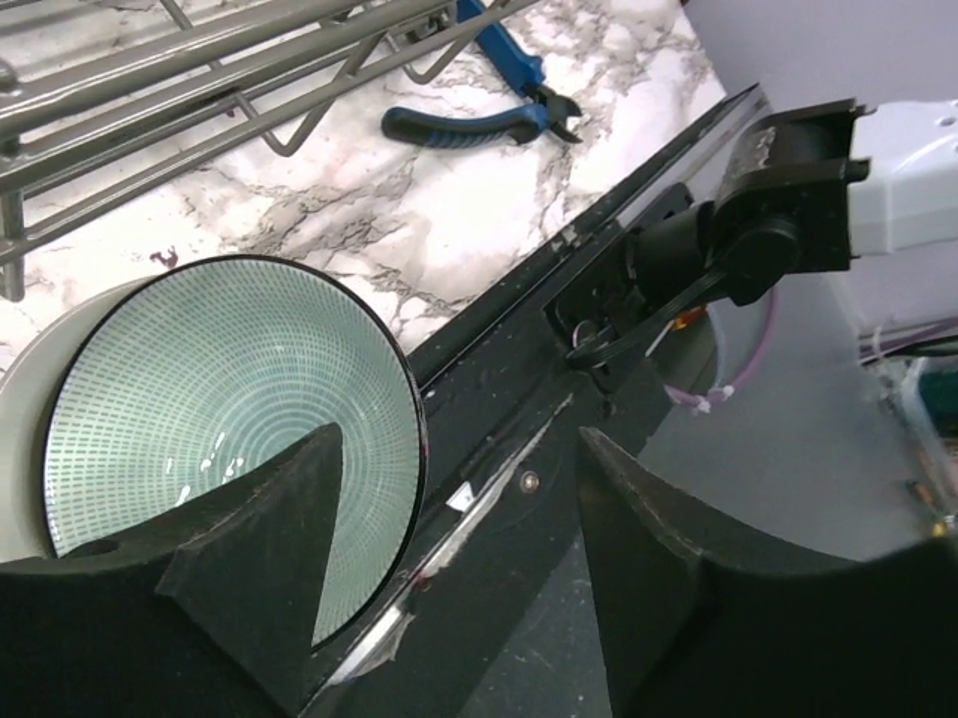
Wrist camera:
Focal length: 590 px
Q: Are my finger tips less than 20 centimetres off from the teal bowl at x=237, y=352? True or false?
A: True.
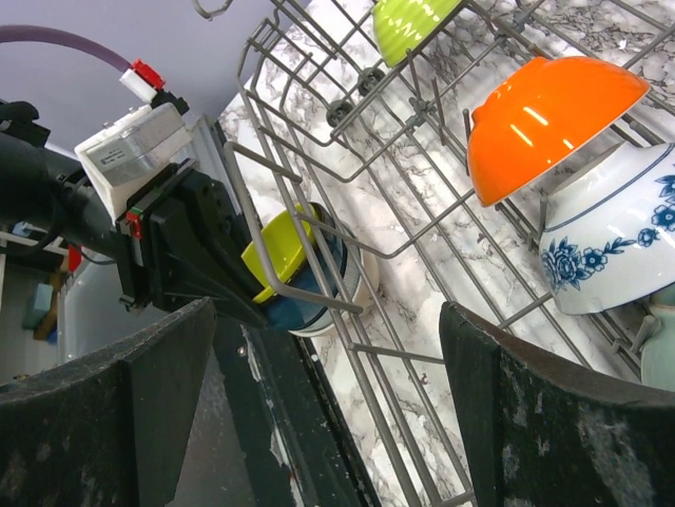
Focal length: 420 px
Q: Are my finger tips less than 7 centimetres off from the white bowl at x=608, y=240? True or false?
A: False.
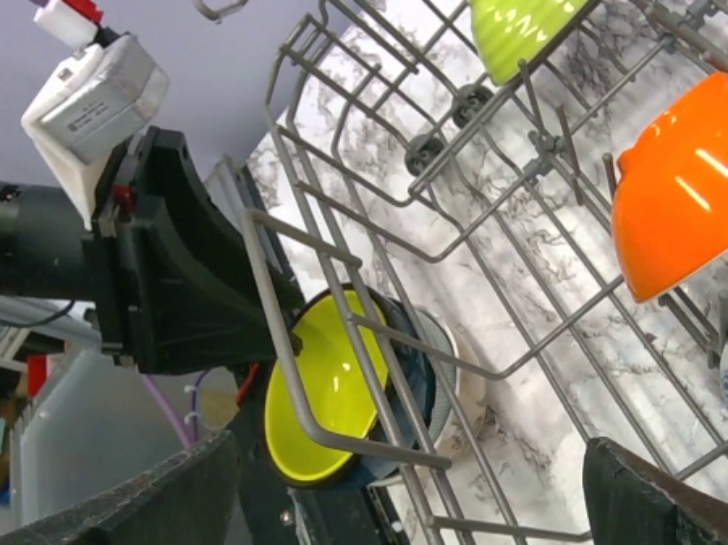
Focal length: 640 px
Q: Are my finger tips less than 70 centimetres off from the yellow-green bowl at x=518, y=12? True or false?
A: True.
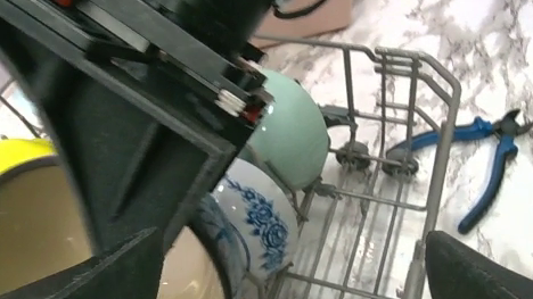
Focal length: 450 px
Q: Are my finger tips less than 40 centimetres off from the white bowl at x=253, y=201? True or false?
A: True.
